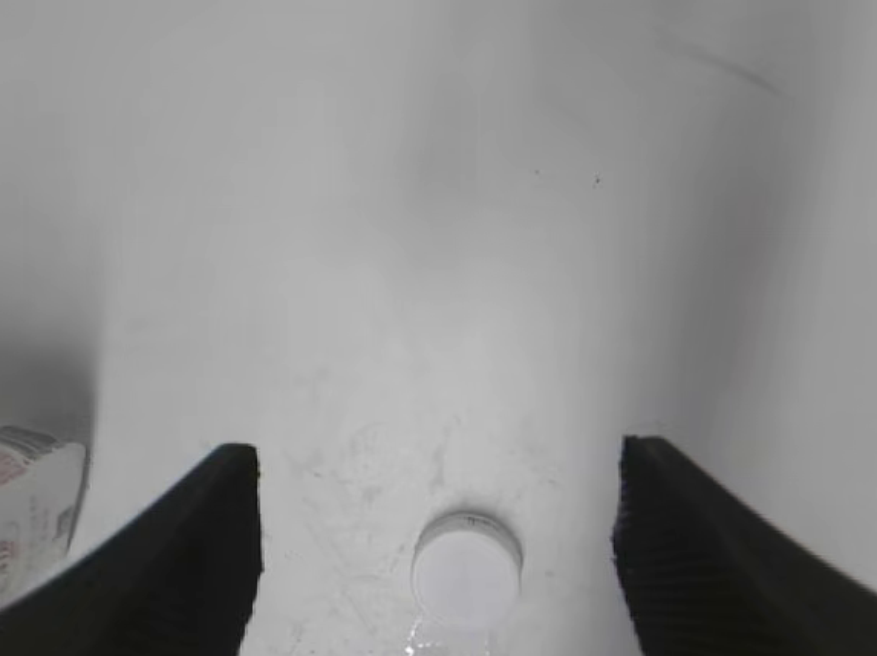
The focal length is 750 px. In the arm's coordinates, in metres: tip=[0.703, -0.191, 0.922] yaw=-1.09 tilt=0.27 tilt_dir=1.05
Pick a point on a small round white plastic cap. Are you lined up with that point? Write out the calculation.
Small round white plastic cap: at (466, 580)
Spot straight below the gripper: (492, 333)
Error right in the picture: about -0.008 m
Error up in the picture: about -0.088 m
Picture right, in the arm's axes = (cos(yaw), sin(yaw)) = (cos(-1.09), sin(-1.09)) = (0.462, -0.887)
Picture up, in the arm's axes = (-sin(yaw), cos(yaw)) = (0.887, 0.462)
Move = error right * picture right + error up * picture up = -0.008 * (0.462, -0.887) + (-0.088) * (0.887, 0.462) = (-0.082, -0.034) m
Target = tip + move = (0.703, -0.191) + (-0.082, -0.034) = (0.621, -0.225) m
Distance to move = sqrt((-0.082)^2 + (-0.034)^2) = 0.089 m
Lined up (within 0.02 m)? 0.089 >= 0.02, so no
